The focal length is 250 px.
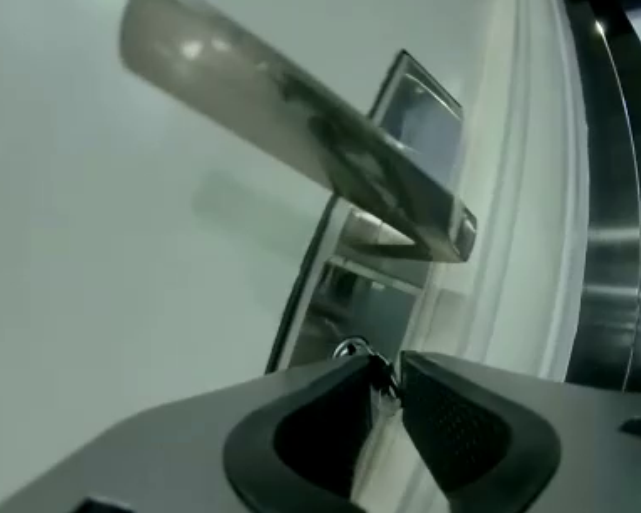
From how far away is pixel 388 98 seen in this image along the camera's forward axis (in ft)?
0.434

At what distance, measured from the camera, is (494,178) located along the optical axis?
0.135 m

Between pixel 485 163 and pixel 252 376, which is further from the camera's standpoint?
pixel 485 163

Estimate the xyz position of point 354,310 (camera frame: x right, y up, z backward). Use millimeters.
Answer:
(16, -27, -121)

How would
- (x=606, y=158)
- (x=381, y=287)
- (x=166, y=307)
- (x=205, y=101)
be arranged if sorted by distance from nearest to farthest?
(x=205, y=101) → (x=166, y=307) → (x=381, y=287) → (x=606, y=158)

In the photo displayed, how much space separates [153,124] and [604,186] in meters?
0.547

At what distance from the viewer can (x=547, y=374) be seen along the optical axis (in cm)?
13.5

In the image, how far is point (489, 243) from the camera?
0.434ft

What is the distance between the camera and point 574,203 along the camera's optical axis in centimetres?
14.5

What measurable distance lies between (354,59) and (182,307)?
160mm

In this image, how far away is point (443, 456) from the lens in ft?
0.243

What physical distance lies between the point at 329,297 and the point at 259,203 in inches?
2.09

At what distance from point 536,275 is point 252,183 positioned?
0.618 feet

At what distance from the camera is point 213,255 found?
0.359 ft

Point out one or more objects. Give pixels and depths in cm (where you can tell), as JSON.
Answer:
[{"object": "lever handle", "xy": [289, 114], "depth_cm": 5.3}, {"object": "key", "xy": [381, 379]}, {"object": "white door", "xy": [44, 275]}, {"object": "lock plate", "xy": [385, 200], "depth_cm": 6.8}, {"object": "ring", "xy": [346, 349]}]

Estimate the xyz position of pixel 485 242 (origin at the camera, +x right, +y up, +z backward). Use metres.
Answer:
(0.099, 0.007, -0.132)

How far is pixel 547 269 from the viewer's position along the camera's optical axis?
0.139 m

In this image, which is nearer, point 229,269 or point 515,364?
point 229,269
